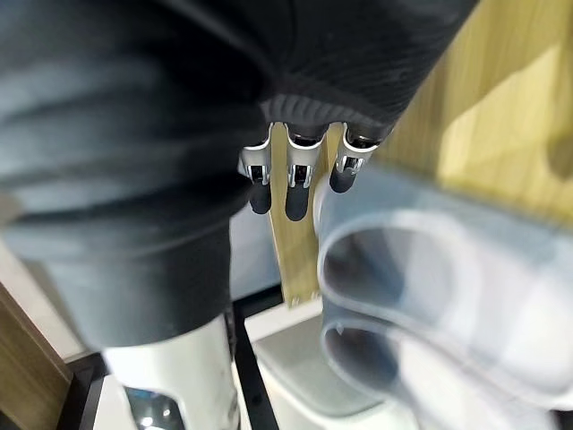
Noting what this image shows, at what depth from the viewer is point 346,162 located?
0.433ft

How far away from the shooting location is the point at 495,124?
0.104 m

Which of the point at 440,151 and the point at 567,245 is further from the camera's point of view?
the point at 440,151

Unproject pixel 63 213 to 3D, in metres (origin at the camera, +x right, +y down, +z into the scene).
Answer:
(-0.032, -0.002, 0.040)

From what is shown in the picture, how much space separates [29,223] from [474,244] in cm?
15.4

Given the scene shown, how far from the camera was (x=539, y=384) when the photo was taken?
115mm

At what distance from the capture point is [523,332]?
117mm

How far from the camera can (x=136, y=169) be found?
0.129 ft

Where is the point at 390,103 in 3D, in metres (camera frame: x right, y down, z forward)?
(0.030, -0.033, 0.072)

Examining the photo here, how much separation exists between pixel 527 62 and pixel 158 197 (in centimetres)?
12.4

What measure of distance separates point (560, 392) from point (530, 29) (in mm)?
142

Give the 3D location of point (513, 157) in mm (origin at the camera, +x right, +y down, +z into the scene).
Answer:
(91, -27, 103)

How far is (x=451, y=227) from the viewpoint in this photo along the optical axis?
13.0cm

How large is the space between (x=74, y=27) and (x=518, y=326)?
17.0cm

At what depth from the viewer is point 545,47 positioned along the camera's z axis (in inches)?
3.26

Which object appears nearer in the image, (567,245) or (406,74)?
(406,74)

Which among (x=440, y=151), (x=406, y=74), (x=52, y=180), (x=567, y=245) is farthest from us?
(x=440, y=151)

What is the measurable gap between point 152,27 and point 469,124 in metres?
0.128

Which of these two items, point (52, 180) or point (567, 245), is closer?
point (52, 180)

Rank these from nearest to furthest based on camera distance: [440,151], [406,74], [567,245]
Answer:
1. [406,74]
2. [567,245]
3. [440,151]

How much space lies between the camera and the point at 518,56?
9.0 centimetres

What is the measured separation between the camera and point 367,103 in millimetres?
69

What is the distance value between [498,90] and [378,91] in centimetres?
6.9
